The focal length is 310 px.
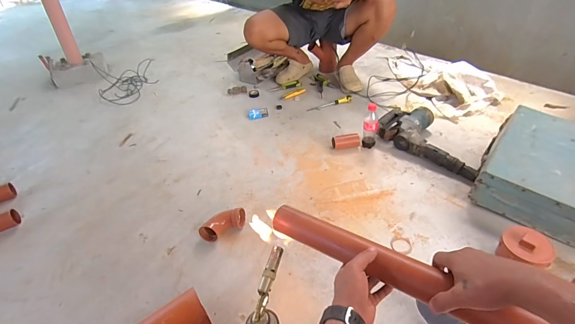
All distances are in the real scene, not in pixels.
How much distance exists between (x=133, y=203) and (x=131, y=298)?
0.360 m

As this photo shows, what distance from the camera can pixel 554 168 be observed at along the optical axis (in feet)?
2.888

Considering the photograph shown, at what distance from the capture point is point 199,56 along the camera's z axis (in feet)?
6.769

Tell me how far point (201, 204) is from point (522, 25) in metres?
1.816

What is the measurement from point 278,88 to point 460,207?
42.11 inches

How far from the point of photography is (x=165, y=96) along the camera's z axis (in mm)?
1651

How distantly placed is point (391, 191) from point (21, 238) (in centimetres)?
117.7

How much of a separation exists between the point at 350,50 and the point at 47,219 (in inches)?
57.29

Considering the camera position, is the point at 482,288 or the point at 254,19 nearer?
the point at 482,288

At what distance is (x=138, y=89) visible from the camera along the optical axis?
5.584 ft

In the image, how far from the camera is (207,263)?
867 mm

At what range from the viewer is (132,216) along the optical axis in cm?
102.0

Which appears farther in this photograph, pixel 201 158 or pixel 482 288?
pixel 201 158

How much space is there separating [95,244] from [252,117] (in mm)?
807

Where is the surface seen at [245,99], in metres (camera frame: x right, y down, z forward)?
(-0.215, -0.317, 1.571)

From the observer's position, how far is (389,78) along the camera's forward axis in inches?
65.17

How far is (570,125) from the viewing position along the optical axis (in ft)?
3.384

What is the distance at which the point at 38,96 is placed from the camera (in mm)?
1659

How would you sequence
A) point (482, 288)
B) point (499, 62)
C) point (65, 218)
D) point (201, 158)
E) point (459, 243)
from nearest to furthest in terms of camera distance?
point (482, 288), point (459, 243), point (65, 218), point (201, 158), point (499, 62)

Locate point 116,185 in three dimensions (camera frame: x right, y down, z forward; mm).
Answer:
(-630, 88, 1131)

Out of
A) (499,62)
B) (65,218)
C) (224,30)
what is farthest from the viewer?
(224,30)

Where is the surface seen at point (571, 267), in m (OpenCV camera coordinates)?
(0.717, 0.266, 0.776)

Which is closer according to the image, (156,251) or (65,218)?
(156,251)
